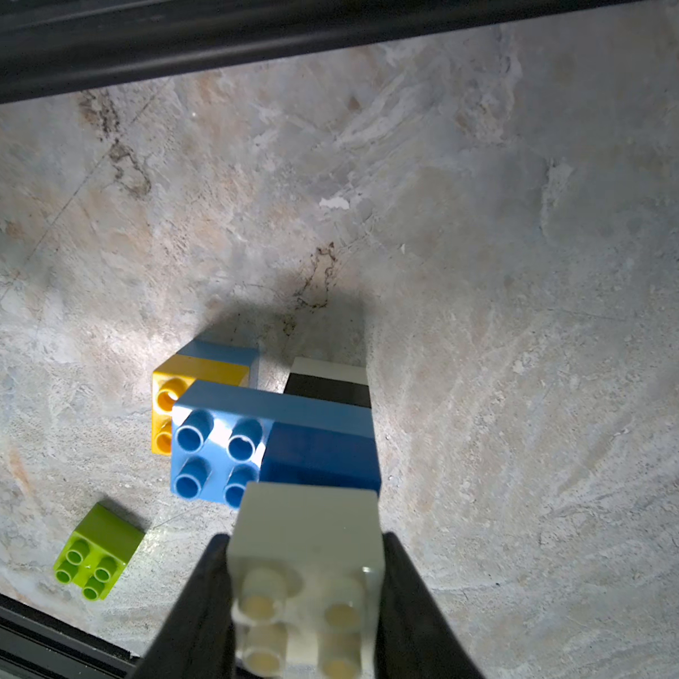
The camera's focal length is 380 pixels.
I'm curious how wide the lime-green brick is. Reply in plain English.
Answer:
The physical width of the lime-green brick comes out to 3.2 cm.
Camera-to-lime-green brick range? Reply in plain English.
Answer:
In camera coordinates, the lime-green brick has a depth of 19.8 cm.
